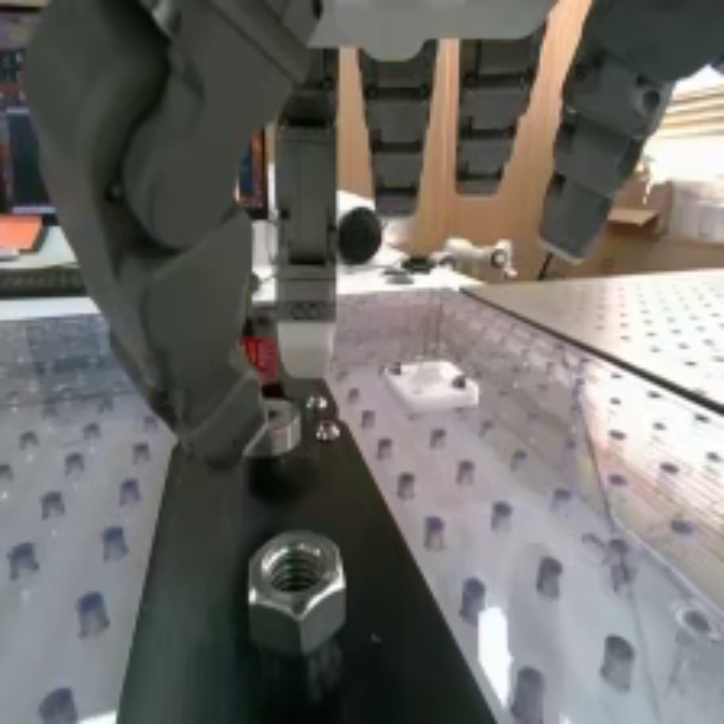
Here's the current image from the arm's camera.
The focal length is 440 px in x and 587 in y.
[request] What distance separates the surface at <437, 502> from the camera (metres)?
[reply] 0.151 metres
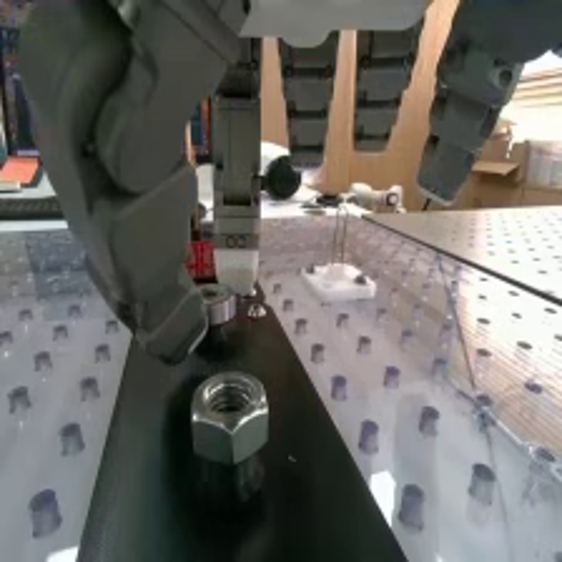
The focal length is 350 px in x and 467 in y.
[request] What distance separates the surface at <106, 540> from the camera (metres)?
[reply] 0.074 metres
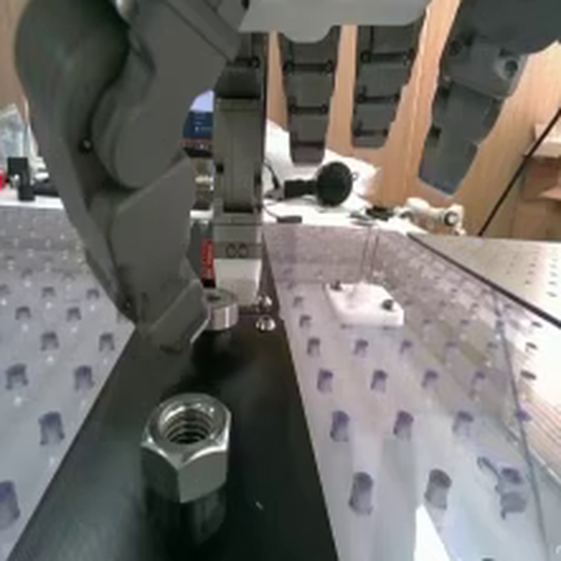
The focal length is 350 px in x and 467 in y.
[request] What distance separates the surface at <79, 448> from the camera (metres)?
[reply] 0.094 metres
